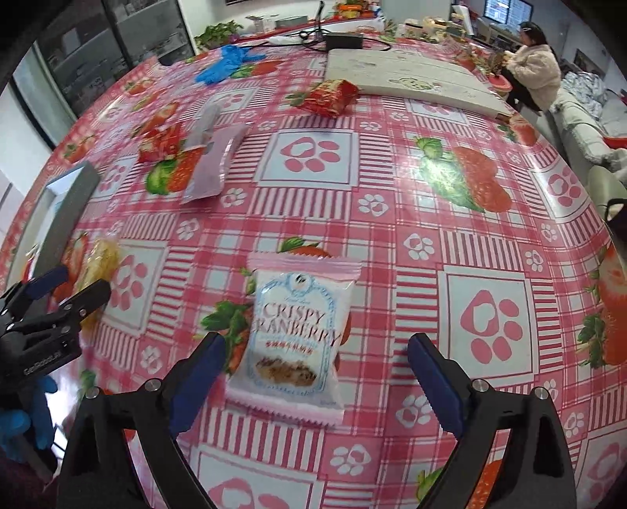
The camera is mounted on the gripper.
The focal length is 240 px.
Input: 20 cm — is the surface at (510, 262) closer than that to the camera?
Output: yes
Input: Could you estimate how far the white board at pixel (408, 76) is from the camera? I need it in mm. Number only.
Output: 212
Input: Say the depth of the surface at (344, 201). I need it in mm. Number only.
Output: 148
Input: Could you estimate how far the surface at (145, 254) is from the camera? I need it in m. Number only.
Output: 0.146
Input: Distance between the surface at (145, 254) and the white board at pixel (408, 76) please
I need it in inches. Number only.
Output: 13.2
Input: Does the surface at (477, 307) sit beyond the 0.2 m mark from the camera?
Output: no
